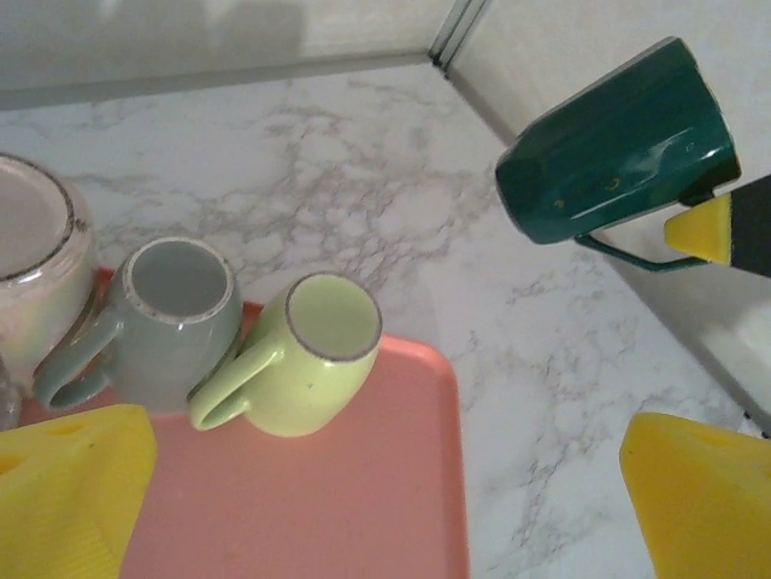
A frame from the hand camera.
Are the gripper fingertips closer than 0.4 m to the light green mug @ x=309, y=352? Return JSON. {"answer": true}
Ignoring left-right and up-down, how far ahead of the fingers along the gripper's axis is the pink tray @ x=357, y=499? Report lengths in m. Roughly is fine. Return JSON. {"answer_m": 0.14}
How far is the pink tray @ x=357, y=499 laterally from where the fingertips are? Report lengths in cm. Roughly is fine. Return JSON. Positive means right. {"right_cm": -2}
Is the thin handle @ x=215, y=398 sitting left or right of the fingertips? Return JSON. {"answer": "left"}
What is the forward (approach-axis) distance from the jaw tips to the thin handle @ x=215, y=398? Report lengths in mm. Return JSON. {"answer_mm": 124}
